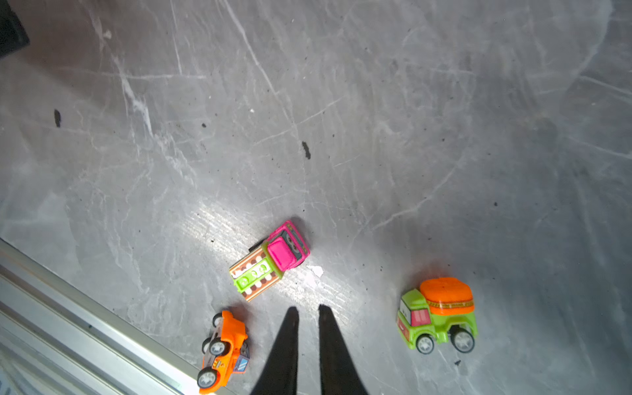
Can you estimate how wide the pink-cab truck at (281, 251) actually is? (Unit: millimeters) 27 mm.
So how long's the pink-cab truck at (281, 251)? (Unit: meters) 0.055 m.
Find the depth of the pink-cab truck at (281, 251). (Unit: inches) 5.9 in.
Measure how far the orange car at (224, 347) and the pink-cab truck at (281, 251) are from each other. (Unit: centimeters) 8.0 cm.
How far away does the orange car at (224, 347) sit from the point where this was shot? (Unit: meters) 0.159 m.
